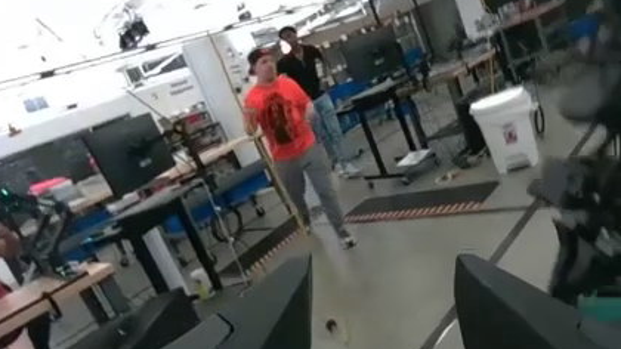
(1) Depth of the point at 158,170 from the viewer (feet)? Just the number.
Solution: 10.8
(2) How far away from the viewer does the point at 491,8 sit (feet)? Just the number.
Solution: 17.6
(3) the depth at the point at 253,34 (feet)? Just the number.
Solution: 18.2
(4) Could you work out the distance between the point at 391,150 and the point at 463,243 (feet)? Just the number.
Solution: 7.6
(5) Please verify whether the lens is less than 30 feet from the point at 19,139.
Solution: Yes
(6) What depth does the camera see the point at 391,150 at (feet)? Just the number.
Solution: 17.0
